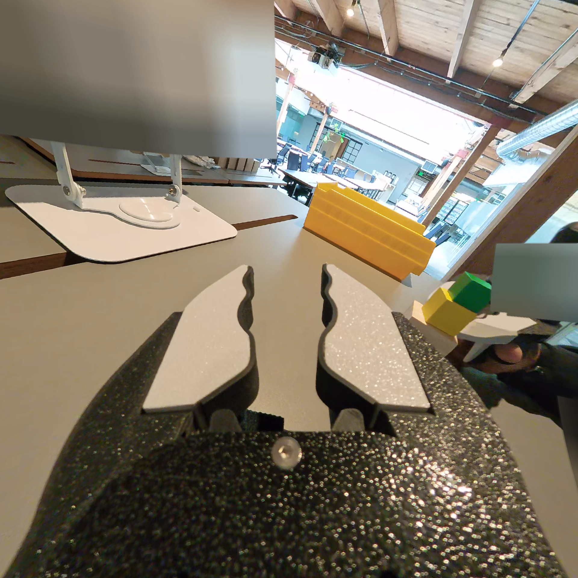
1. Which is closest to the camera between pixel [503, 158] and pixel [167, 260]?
Pixel [167, 260], it seems.
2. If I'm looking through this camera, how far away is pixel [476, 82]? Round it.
The depth is 442 centimetres.
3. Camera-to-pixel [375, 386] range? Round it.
The depth is 7 centimetres.
